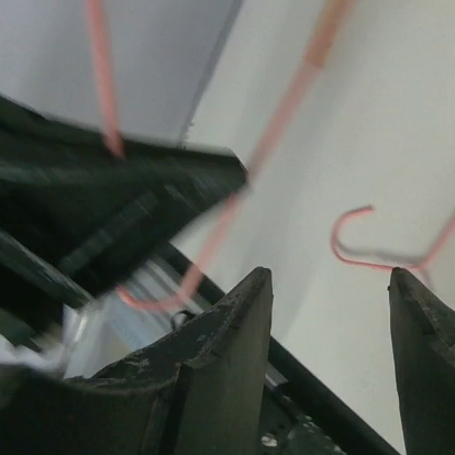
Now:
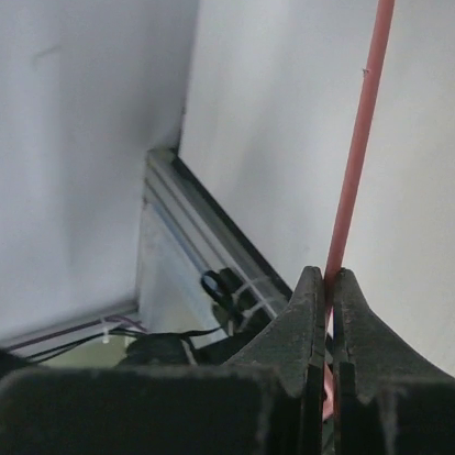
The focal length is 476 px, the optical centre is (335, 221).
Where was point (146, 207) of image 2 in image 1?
hidden
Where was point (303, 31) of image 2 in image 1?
[287, 133]
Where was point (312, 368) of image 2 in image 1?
on the gripper
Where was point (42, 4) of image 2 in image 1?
[73, 92]
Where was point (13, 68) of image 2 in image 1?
hidden
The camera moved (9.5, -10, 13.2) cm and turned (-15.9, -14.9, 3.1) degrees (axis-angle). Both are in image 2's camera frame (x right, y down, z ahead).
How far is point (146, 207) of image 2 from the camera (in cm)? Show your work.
Match in image 1: hidden, so can't triangulate
Depth ≈ 63.6 cm
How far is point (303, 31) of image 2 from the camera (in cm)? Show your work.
Match in image 1: (287, 133)
Lens distortion: small
Without the rotation = (287, 133) rotated by (15.9, 14.9, -3.1) degrees = (405, -17)
Shift in x = 405 - 303 = 102 px
Pixels from centre = 405 - 335 = 70 px
Depth = (focal length × move right - pixels from centre × move ahead) / shift = (476 × 9.5 - 70 × 13.2) / 102 = (4522 - 924) / 102 = 3598 / 102 = 35.3 cm
